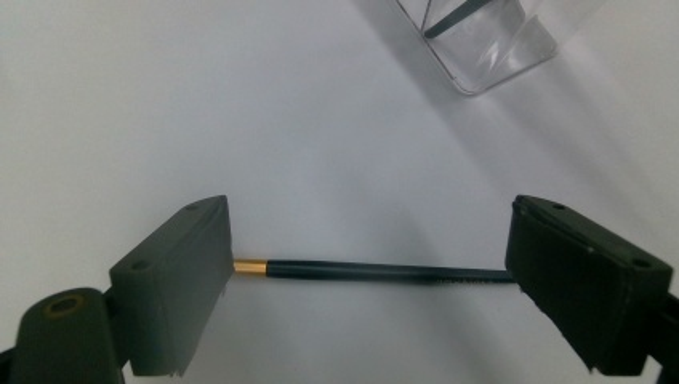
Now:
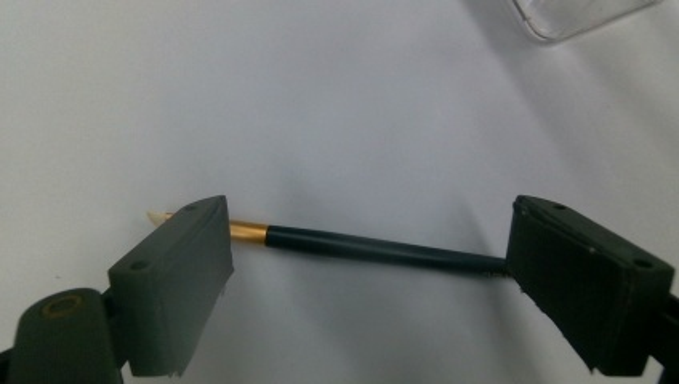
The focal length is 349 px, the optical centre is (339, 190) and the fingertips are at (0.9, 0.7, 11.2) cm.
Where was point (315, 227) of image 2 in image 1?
[306, 258]
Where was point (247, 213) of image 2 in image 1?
[247, 251]
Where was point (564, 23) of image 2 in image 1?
[482, 79]
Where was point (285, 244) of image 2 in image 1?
[285, 273]
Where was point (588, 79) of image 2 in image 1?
[506, 121]
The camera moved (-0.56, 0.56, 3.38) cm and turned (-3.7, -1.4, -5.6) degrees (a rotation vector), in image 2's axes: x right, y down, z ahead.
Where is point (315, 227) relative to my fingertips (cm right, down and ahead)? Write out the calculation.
Same point in image 1: (306, 258)
Lens distortion: small
With the camera's turn undone = (306, 258) rotated by (3.7, 1.4, 5.6) degrees = (310, 232)
Disparity in x = 310 - 315 = -5 px, too small to triangulate
Estimated depth ≈ 12.4 cm
Right of the camera = (x - centre x) * depth / focal length = (315 - 339) * 12.4 / 349 = -0.9 cm
Down from the camera = (y - centre y) * depth / focal length = (227 - 190) * 12.4 / 349 = 1.3 cm
From the fingertips = (right, down, depth) - fingertips = (-0.9, 1.3, 12.4) - (0.9, 0.7, 11.2) = (-1.8, 0.6, 1.2) cm
Is that point where the fingertips would close? maybe
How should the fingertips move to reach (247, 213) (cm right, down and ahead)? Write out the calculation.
Same point in image 1: (247, 251)
Lens distortion: small
With the camera's turn undone = (247, 251) rotated by (3.7, 1.4, 5.6) degrees = (252, 219)
Disparity in y = 219 - 213 = 6 px, too small to triangulate
Estimated depth ≈ 12.6 cm
Right of the camera = (x - centre x) * depth / focal length = (247 - 339) * 12.6 / 349 = -3.3 cm
Down from the camera = (y - centre y) * depth / focal length = (213 - 190) * 12.6 / 349 = 0.8 cm
From the fingertips = (right, down, depth) - fingertips = (-3.3, 0.8, 12.6) - (0.9, 0.7, 11.2) = (-4.2, 0.1, 1.4) cm
Is that point where the fingertips would close? maybe
